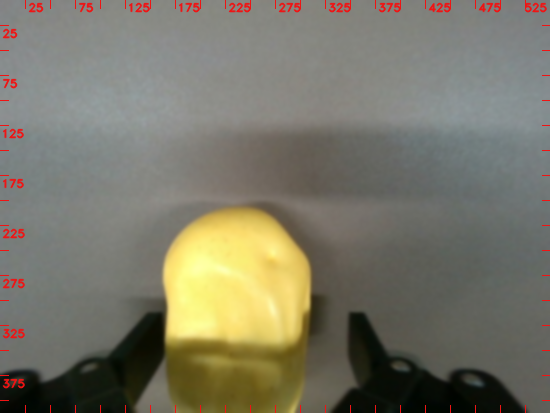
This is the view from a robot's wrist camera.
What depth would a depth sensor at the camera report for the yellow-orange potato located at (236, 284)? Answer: 11.9 cm
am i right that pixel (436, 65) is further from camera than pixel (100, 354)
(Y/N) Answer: N
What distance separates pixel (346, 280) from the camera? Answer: 15.6 cm
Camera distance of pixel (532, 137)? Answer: 14.5 cm
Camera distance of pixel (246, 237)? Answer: 12.3 cm
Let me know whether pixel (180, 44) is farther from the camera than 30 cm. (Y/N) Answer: N
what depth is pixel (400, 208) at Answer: 15.0 cm
